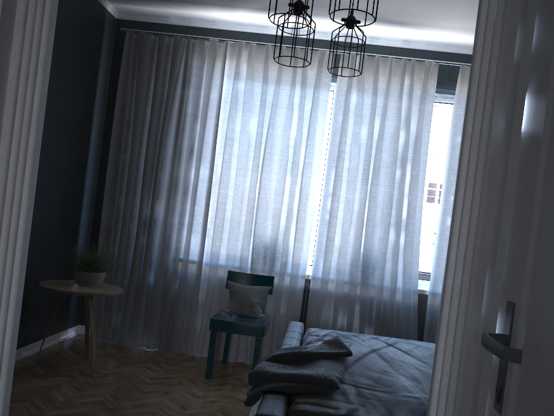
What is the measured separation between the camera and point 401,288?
15.6 ft

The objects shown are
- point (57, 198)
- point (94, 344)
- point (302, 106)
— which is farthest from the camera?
point (302, 106)

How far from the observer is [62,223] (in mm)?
4680

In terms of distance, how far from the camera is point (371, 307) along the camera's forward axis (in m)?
4.78

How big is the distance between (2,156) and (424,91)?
405cm

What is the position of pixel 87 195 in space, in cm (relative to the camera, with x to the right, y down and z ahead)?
(-171, -11, 509)

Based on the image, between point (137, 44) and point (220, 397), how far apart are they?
3150 mm

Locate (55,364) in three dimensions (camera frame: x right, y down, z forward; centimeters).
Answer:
(-165, 117, 418)

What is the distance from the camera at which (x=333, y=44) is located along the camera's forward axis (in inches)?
201

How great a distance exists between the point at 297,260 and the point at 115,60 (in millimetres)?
2514

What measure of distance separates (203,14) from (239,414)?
134 inches

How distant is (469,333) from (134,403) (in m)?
2.91

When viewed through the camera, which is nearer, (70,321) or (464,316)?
(464,316)

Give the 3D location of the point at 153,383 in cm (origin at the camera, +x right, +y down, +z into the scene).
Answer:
(-89, 126, 402)

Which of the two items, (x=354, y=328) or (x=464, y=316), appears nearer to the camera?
(x=464, y=316)

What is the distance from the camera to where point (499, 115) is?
1.18 meters

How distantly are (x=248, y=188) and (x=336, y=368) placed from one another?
2627mm

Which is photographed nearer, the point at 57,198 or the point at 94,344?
the point at 94,344

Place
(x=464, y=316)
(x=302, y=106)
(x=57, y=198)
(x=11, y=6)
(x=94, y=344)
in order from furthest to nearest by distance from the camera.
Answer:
(x=302, y=106), (x=57, y=198), (x=94, y=344), (x=11, y=6), (x=464, y=316)

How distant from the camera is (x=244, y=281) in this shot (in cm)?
479

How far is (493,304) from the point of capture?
3.69ft

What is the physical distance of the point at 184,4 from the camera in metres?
4.84

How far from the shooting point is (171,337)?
4.92 metres
